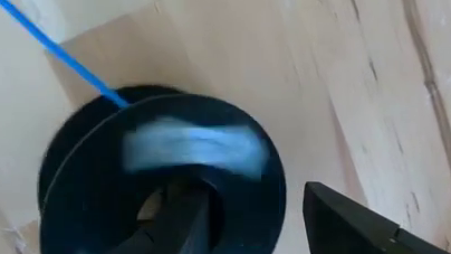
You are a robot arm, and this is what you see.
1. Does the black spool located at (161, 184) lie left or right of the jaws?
left
